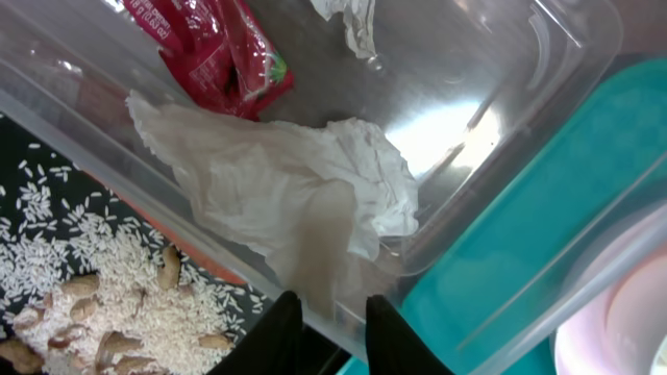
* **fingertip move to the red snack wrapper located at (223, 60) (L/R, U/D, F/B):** left by 5.3 centimeters, up by 5.6 centimeters and forward by 10.3 centimeters
